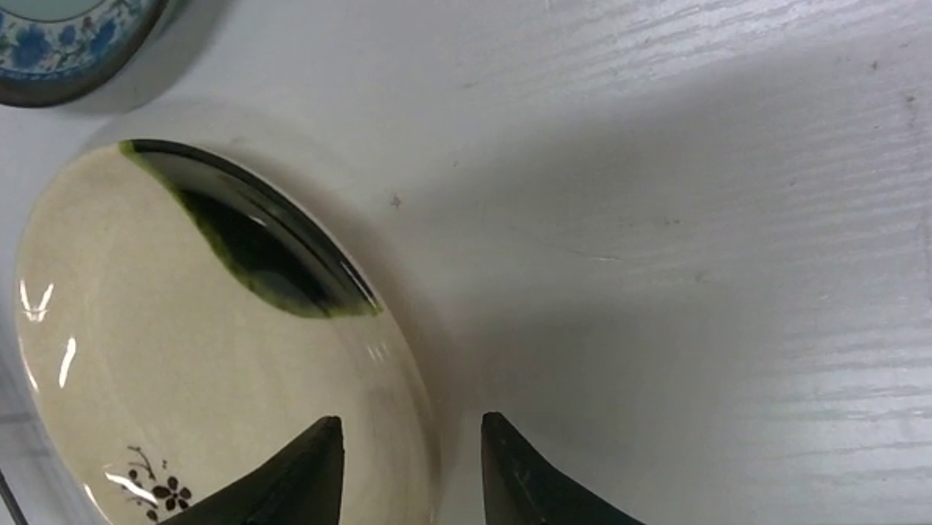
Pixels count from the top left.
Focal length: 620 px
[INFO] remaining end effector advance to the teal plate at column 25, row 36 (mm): 92
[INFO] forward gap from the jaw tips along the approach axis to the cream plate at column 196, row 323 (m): 0.045
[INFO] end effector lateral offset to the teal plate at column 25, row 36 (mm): 106 to the left
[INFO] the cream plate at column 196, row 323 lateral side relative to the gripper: left
